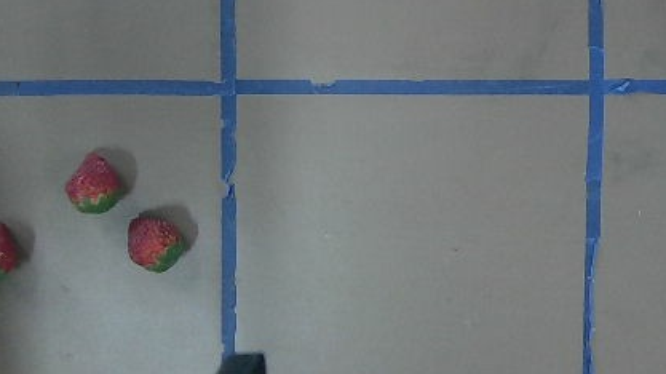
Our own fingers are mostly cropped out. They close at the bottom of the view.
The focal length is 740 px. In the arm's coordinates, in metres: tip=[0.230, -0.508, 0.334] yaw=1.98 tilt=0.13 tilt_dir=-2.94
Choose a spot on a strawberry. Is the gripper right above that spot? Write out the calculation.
Strawberry: pixel (95, 187)
Spot straight below the gripper: (444, 195)
Error right in the picture ~ -0.217 m
Error up in the picture ~ 0.015 m
Picture right, in the arm's axes = (cos(yaw), sin(yaw)) = (cos(1.98), sin(1.98)) = (-0.398, 0.917)
Picture up, in the arm's axes = (-sin(yaw), cos(yaw)) = (-0.917, -0.398)
Move = error right * picture right + error up * picture up = -0.217 * (-0.398, 0.917) + 0.015 * (-0.917, -0.398) = (0.073, -0.205) m
Target = tip + move = (0.230, -0.508) + (0.073, -0.205) = (0.303, -0.713) m
Distance to move = sqrt(0.073**2 + (-0.205)**2) = 0.218 m
Lined up (within 0.02 m)? 0.218 >= 0.02, so no
